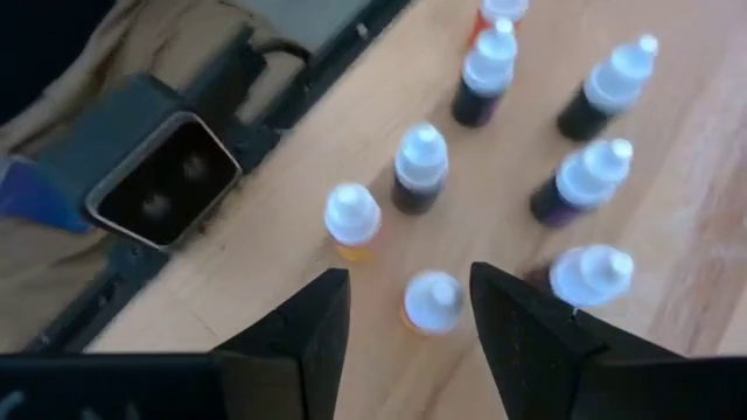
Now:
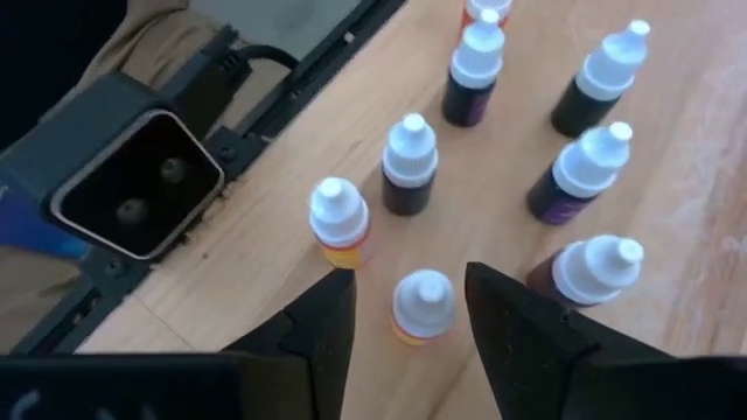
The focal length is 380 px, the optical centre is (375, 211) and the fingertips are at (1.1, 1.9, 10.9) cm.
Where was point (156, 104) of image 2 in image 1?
[183, 107]
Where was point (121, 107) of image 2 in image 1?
[151, 111]
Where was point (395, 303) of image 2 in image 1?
[403, 298]
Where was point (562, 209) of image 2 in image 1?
[562, 215]
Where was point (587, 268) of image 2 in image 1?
[581, 276]
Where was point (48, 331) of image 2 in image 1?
[78, 313]
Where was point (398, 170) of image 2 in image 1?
[410, 176]
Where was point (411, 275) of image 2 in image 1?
[419, 272]
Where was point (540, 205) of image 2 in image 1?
[543, 210]
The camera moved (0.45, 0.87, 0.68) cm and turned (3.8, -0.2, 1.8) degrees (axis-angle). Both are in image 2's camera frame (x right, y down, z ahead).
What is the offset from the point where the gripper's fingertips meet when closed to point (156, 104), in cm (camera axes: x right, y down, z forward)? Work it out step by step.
In image 1: (183, 107)
Lens distortion: small
Without the rotation = (183, 107) rotated by (-3.8, 0.2, -1.8) degrees = (185, 140)
Shift in y = 140 − 104 = 36 px
Pixels from centre = 140 − 211 = -71 px
Depth = (focal length × move down − pixels from centre × move ahead) ÷ shift = (380 × 0.87 − (-71) × 0.68) ÷ 36 = (330.6 − (-48.28)) ÷ 36 = 378.88 ÷ 36 = 10.5 cm
Right of the camera = (x − centre x) × depth ÷ focal length = (156 − 375) × 10.5 ÷ 380 = -6.1 cm
Down from the camera = (y − centre y) × depth ÷ focal length = (104 − 211) × 10.5 ÷ 380 = -3.0 cm
From the fingertips = (right, down, depth) − fingertips = (-6.1, -3.0, 10.5) − (1.1, 1.9, 10.9) = (-7.2, -4.9, -0.4) cm
Between the fingers? no
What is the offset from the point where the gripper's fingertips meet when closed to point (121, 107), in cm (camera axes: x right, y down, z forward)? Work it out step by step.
In image 1: (151, 111)
Lens distortion: small
Without the rotation = (151, 111) rotated by (-3.8, 0.2, -1.8) degrees = (153, 145)
Shift in y = 145 − 107 = 38 px
Pixels from centre = 145 − 211 = -66 px
Depth = (focal length × move down − pixels from centre × move ahead) ÷ shift = (380 × 0.87 − (-66) × 0.68) ÷ 38 = (330.6 − (-44.88)) ÷ 38 = 375.48 ÷ 38 = 9.9 cm
Right of the camera = (x − centre x) × depth ÷ focal length = (121 − 375) × 9.9 ÷ 380 = -6.6 cm
Down from the camera = (y − centre y) × depth ÷ focal length = (107 − 211) × 9.9 ÷ 380 = -2.7 cm
From the fingertips = (right, down, depth) − fingertips = (-6.6, -2.7, 9.9) − (1.1, 1.9, 10.9) = (-7.7, -4.6, -1.0) cm
Between the fingers? no
